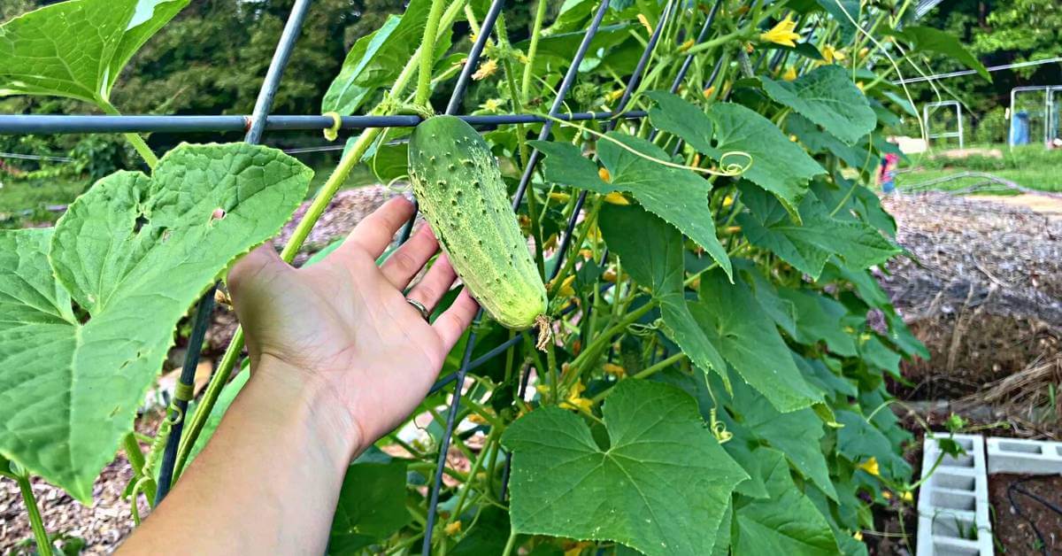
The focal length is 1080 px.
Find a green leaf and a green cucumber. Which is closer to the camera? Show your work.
Green leaf: at (642, 185), depth ≈ 69.0 cm
Green cucumber: at (474, 220), depth ≈ 60.3 cm
Depths: 60.3 < 69.0
Closer to the camera: green cucumber
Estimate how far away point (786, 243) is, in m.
0.92
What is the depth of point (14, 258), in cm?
49.3
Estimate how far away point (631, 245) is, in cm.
78.7
